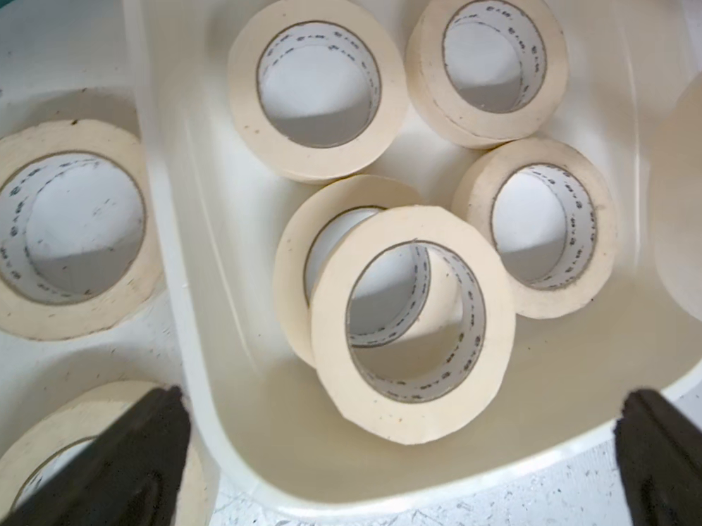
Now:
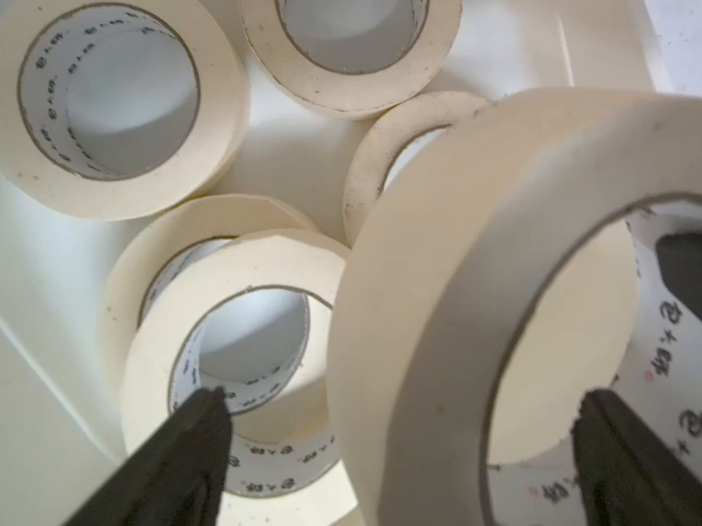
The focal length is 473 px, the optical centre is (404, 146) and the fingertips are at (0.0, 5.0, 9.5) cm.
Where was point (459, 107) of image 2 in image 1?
[557, 153]
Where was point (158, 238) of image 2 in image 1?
[335, 196]
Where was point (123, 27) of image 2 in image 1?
[320, 41]
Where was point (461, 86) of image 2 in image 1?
[557, 139]
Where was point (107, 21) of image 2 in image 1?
[315, 34]
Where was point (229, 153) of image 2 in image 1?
[387, 149]
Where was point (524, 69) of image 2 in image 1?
[598, 139]
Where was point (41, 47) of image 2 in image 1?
[276, 41]
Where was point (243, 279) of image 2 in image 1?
[412, 233]
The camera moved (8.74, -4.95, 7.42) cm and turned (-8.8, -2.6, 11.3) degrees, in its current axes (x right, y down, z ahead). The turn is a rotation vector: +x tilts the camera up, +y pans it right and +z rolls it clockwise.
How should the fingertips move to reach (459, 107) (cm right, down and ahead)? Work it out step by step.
In image 1: (557, 153)
Lens distortion: small
Corrected for the turn = (557, 153) rotated by (8.8, 2.6, -11.3) degrees = (574, 47)
Disparity in x = 574 - 459 = 115 px
Pixels from centre = 574 - 404 = 170 px
Depth = (focal length * move right - pixels from centre * move ahead) / disparity = (473 * 8.74 - 170 * 7.42) / 115 = (4134.02 - 1261.4) / 115 = 2872.62 / 115 = 25.0 cm
Right of the camera: about 2.9 cm
Down from the camera: about -1.9 cm
From the fingertips = (right, down, depth) - fingertips = (2.9, -1.9, 25.0) - (0.0, 5.0, 9.5) = (2.9, -6.9, 15.5) cm
Between the fingers? no
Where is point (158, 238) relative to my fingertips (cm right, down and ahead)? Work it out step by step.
In image 1: (335, 196)
Lens distortion: small
Corrected for the turn = (335, 196) rotated by (8.8, 2.6, -11.3) degrees = (361, 134)
Disparity in x = 361 - 158 = 203 px
Pixels from centre = 361 - 404 = -43 px
Depth = (focal length * move right - pixels from centre * move ahead) / disparity = (473 * 8.74 - (-43) * 7.42) / 203 = (4134.02 - (-319.06)) / 203 = 4453.08 / 203 = 21.9 cm
Right of the camera: about -11.4 cm
Down from the camera: about 4.0 cm
From the fingertips = (right, down, depth) - fingertips = (-11.4, 4.0, 21.9) - (0.0, 5.0, 9.5) = (-11.4, -1.0, 12.4) cm
Between the fingers? no
